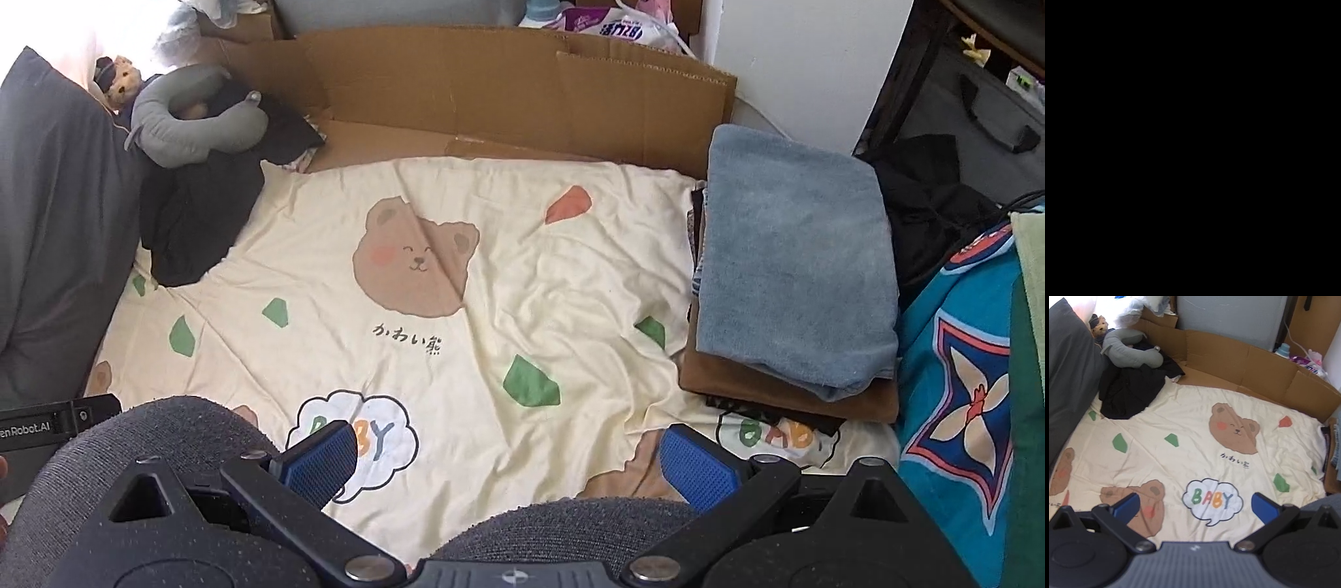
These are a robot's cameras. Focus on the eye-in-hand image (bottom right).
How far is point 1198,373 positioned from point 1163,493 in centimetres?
55.4

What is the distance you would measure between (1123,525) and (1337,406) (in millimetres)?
771

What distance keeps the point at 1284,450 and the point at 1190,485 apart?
0.344 m

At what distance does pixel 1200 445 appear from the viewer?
1.769 feet

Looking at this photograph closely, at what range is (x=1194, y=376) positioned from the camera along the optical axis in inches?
28.96

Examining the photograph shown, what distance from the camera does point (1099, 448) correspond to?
49.4cm

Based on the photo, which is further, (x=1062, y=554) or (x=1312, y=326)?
(x=1312, y=326)

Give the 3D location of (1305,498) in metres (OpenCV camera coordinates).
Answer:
(0.358, 0.174, 0.451)

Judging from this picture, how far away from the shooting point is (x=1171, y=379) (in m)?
0.673

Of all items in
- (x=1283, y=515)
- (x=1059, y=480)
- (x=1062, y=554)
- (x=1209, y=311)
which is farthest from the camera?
(x=1209, y=311)

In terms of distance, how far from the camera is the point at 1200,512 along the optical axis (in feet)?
1.373

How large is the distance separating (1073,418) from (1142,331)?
482 mm

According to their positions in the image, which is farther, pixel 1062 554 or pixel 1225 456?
pixel 1225 456

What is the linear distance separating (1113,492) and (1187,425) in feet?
1.041

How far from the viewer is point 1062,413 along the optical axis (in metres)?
0.447

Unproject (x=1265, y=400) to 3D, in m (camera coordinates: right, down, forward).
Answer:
(0.289, -0.173, 0.662)

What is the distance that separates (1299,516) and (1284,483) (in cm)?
46.8

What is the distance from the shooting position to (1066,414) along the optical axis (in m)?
0.461

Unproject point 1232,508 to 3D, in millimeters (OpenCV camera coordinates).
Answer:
(100, 174, 430)

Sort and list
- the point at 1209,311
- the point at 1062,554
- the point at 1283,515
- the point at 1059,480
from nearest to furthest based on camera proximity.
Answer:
the point at 1062,554, the point at 1283,515, the point at 1059,480, the point at 1209,311

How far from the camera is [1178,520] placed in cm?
40.3

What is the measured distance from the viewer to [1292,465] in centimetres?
50.8

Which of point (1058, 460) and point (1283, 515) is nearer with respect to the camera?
point (1283, 515)
